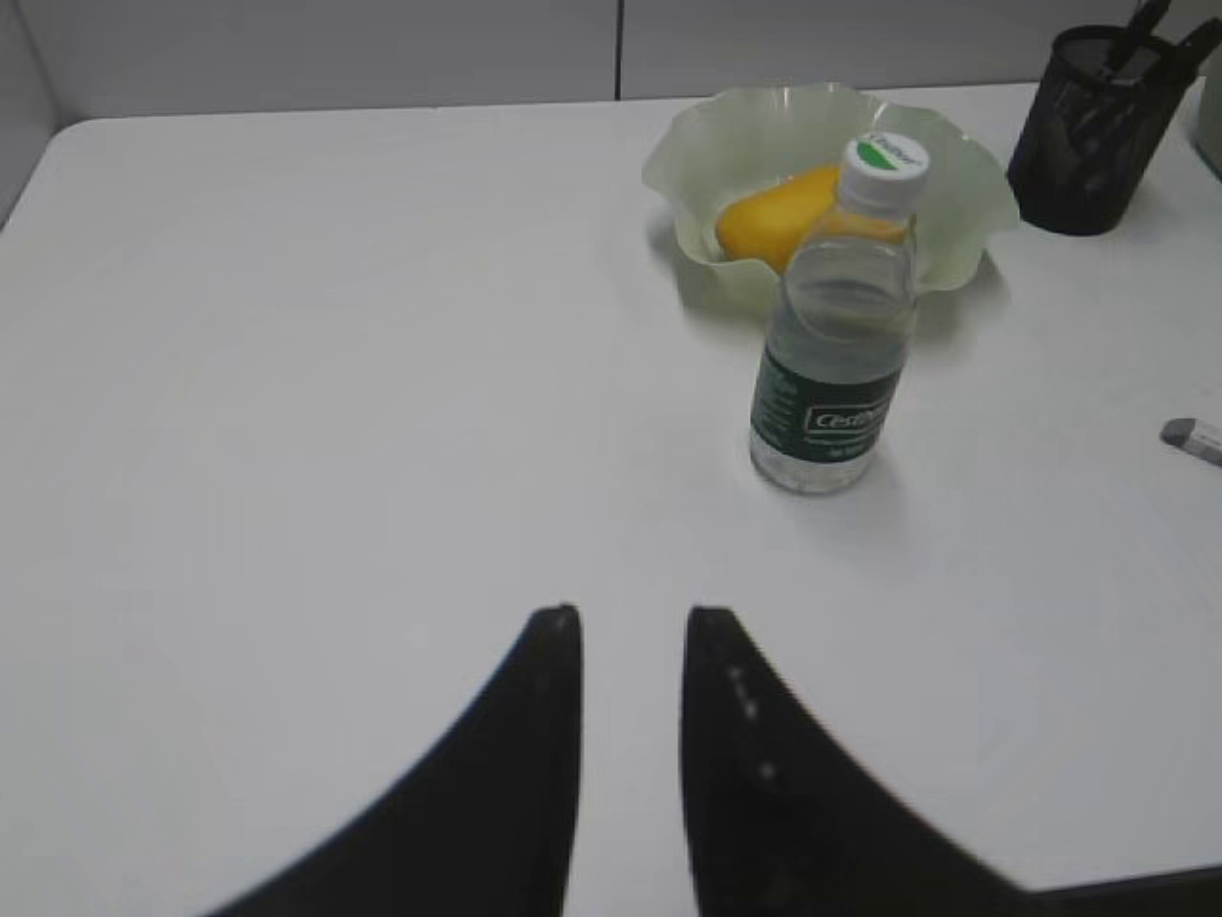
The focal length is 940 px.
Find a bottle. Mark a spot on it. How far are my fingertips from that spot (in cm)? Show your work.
Where the fingertips would meet: at (632, 702), depth ≈ 12.0 cm
Bottle: at (846, 310), depth ≈ 37.2 cm
Forward = object depth - fingertip depth = 37.2 - 12.0 = 25.2 cm
Right of the fingertips ≈ 9.1 cm
Down from the fingertips ≈ -8.1 cm
Total distance = √(forward² + right² + down²) = √(25.2² + 9.1² + (-8.1)²) = 28.0 cm
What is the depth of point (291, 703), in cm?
36.9
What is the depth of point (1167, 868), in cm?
34.0
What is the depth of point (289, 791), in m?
0.346
